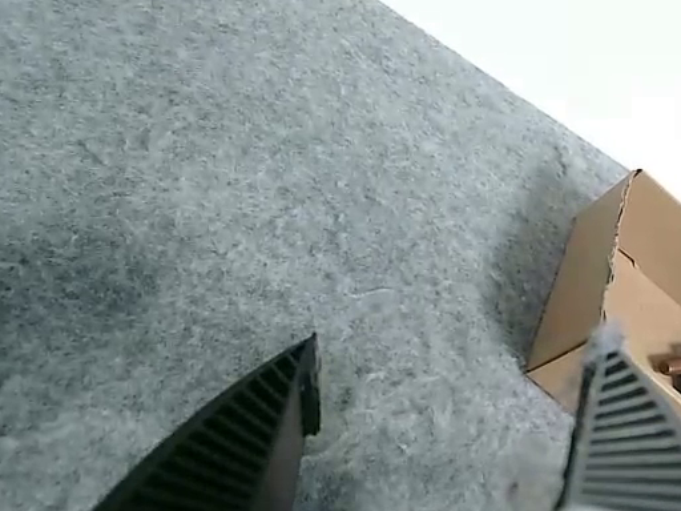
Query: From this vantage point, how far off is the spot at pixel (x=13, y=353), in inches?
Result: 7.6 in
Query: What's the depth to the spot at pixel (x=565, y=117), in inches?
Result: 18.0 in
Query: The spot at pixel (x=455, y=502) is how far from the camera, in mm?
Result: 240 mm
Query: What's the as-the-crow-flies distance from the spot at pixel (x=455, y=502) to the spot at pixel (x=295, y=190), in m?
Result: 0.157 m
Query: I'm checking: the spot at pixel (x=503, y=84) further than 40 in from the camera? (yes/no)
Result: no
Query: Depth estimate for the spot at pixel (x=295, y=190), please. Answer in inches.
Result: 11.5 in
